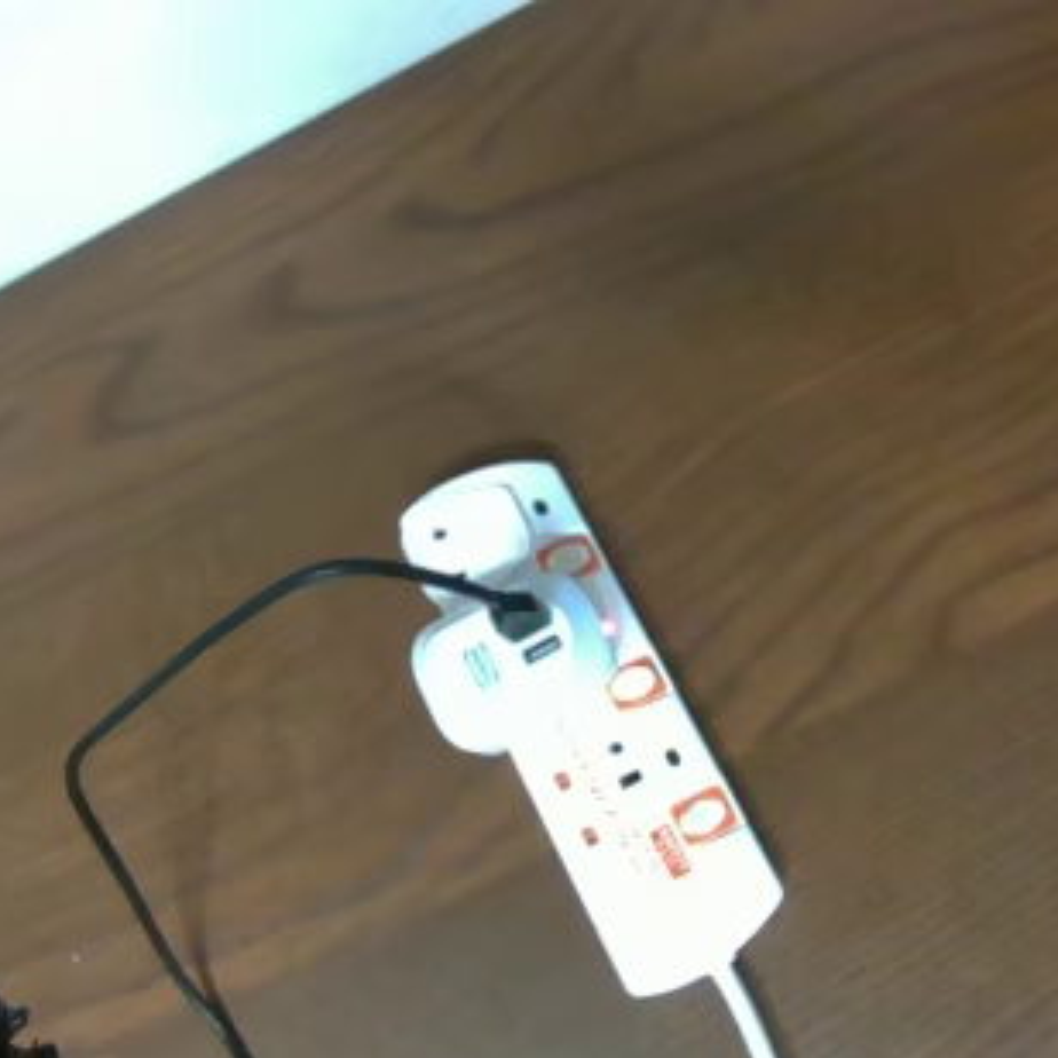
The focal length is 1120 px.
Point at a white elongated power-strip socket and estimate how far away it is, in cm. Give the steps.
Position in the image: (668, 870)
Edges: (440, 486), (707, 978)
Size in pixels = sqrt((707 - 440)**2 + (978 - 486)**2) = 560 px
True size ~ 20.8 cm
Distance = focal length * true size / size in pixels = 1120 * 20.8 / 560 = 41.6 cm
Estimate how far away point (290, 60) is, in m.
0.487
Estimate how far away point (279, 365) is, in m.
0.494
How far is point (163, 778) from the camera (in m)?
0.460
